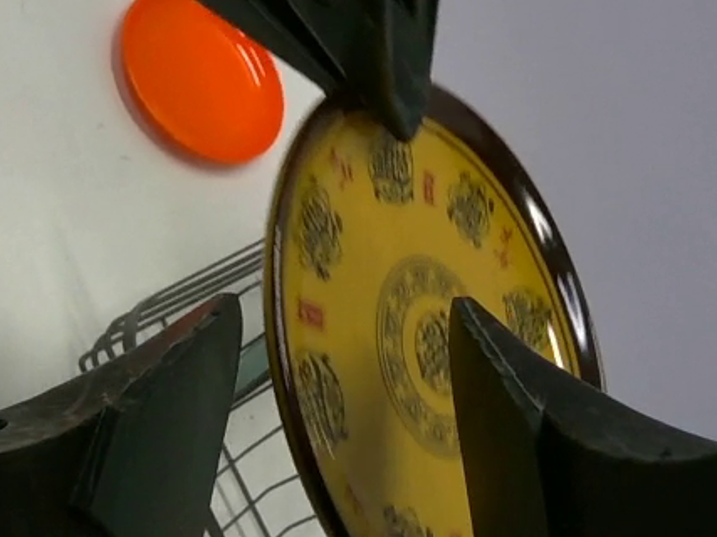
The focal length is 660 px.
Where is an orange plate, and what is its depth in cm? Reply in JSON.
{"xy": [205, 84], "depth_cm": 52.6}
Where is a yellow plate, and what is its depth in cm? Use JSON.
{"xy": [388, 230], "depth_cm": 17.9}
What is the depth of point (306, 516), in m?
0.48
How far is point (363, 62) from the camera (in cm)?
14.8
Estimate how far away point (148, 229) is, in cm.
45.6
